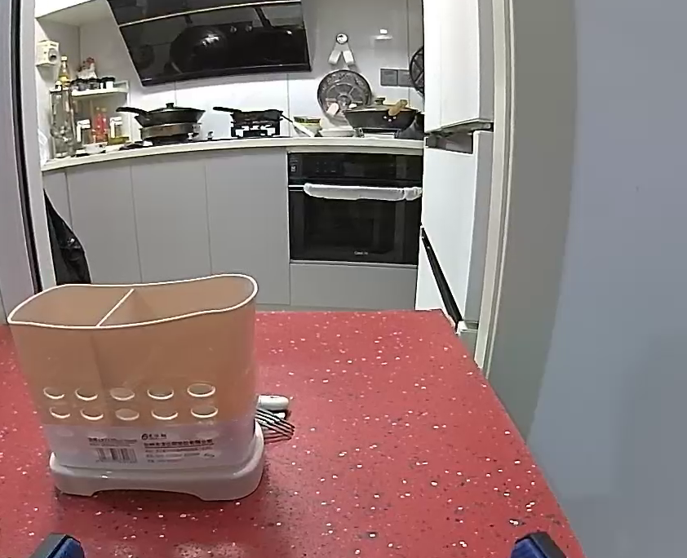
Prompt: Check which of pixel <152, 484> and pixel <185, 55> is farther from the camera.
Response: Farther: pixel <185, 55>

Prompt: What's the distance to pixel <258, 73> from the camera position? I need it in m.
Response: Maybe 2.36 metres.

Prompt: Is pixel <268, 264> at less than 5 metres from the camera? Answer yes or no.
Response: yes

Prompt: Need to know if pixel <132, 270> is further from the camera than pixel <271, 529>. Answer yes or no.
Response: yes

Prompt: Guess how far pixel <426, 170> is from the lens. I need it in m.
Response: Maybe 1.42 metres.

